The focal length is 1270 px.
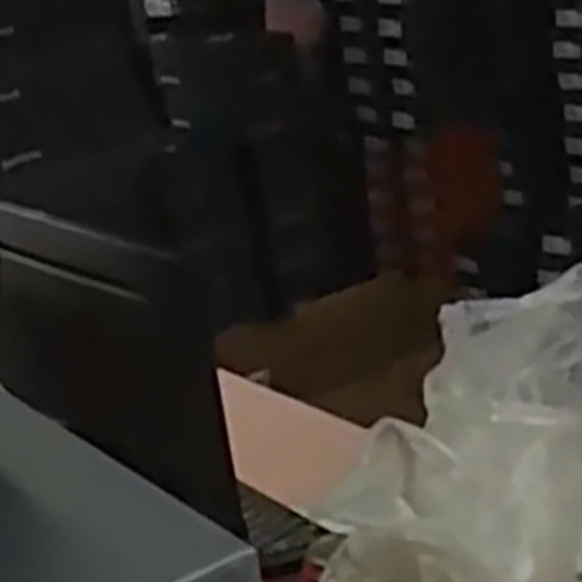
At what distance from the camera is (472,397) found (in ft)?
3.264

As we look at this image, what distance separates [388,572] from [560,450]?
0.160 metres

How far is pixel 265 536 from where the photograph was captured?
4.389ft

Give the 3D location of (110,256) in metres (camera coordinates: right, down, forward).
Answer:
(-0.190, -0.036, 1.349)

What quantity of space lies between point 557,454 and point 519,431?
0.128 feet

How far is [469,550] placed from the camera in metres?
0.872

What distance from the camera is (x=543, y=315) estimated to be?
0.992 meters

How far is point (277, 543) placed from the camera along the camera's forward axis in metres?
1.305

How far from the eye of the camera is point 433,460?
0.968 meters

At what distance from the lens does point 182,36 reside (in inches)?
112.35

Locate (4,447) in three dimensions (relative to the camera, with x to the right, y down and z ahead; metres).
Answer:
(-0.122, 0.067, 0.544)

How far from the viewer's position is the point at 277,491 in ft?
4.486

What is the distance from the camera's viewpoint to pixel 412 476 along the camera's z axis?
3.243ft

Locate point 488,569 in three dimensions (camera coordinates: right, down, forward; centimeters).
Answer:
(14.2, 19.9, 90.0)
